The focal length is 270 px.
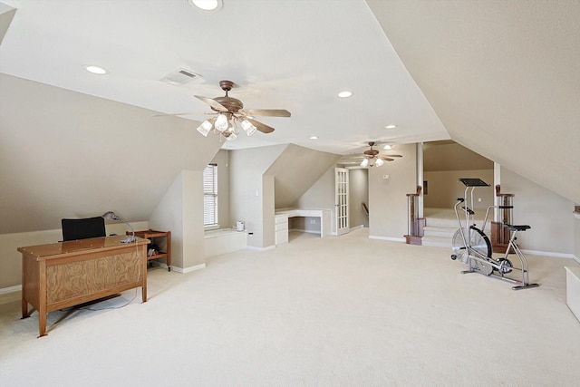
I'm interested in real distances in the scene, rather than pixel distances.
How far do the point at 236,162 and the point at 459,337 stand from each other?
17.8 ft

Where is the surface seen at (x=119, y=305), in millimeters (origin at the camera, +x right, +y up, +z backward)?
(-2133, -1403, -3389)

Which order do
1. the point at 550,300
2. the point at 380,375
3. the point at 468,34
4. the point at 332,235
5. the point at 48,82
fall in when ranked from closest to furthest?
the point at 468,34 → the point at 380,375 → the point at 48,82 → the point at 550,300 → the point at 332,235

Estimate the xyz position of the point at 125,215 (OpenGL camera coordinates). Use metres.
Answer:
(-2.99, -0.40, -4.94)

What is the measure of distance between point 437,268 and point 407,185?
9.53 feet

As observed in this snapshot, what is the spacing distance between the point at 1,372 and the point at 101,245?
4.57 ft

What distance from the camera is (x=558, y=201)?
5426 mm

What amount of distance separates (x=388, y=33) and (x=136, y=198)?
459 centimetres

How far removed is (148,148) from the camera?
3953 millimetres

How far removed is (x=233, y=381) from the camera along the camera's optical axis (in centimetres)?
201

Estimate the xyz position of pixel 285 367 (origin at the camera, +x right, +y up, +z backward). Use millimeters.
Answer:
(-39, -1376, -2146)

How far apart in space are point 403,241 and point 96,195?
6698 millimetres

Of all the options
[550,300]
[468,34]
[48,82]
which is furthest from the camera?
[550,300]

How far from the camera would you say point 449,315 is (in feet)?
9.75

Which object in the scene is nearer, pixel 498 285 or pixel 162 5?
pixel 162 5

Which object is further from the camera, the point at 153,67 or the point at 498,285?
the point at 498,285

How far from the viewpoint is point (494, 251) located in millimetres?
5723

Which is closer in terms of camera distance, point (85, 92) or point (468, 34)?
point (468, 34)

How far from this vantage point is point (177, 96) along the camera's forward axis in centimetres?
297

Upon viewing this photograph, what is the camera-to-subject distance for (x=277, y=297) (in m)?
3.54

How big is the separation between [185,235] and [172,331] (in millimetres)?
2170

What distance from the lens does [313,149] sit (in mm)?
6801

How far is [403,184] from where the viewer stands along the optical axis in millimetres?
7160
